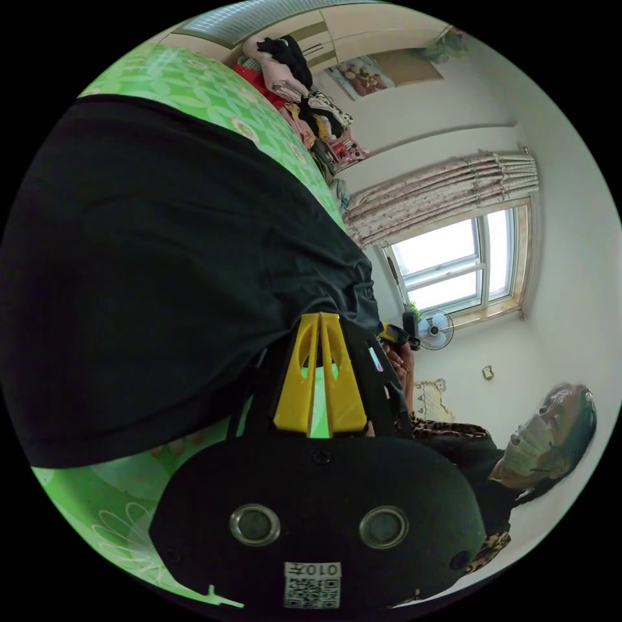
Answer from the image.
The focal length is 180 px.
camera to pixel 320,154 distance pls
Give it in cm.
around 109.2 centimetres
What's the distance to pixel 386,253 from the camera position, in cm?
around 197.8 centimetres
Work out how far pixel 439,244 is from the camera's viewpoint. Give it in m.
around 1.927 metres
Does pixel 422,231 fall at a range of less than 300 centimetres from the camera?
yep
